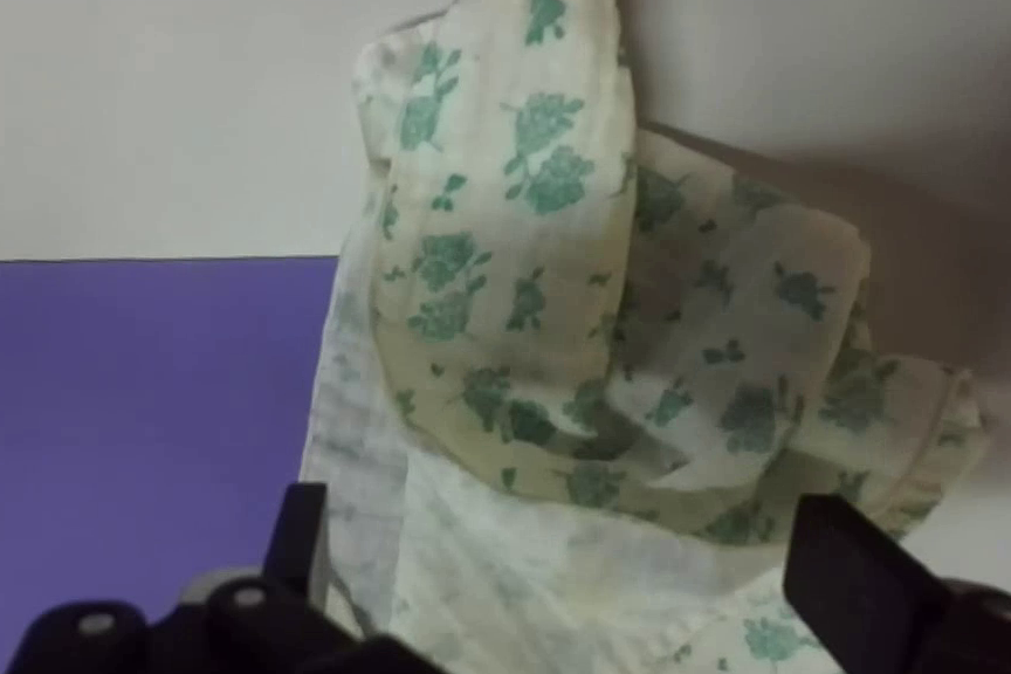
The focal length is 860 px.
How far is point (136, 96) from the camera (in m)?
0.228
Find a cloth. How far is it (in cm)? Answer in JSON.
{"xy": [603, 380], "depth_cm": 21.0}
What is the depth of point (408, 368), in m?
0.209
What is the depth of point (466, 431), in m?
0.209
